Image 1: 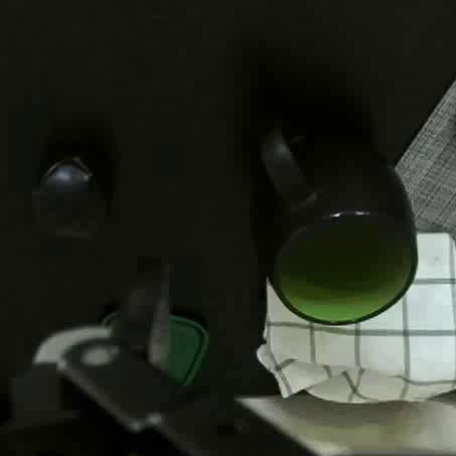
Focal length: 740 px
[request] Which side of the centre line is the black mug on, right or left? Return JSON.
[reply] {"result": "right"}
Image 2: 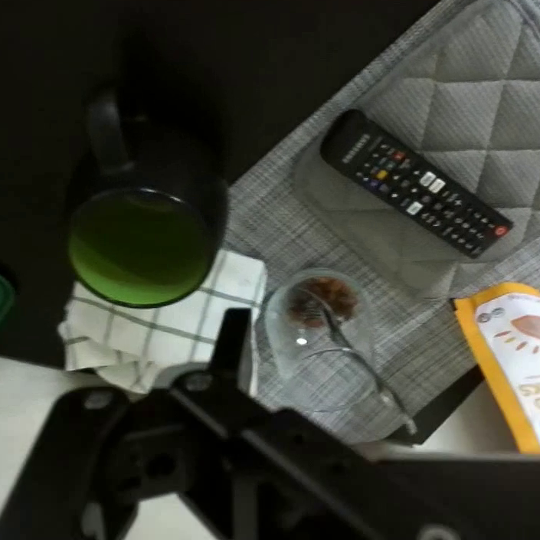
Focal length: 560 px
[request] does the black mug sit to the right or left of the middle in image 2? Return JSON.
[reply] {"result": "left"}
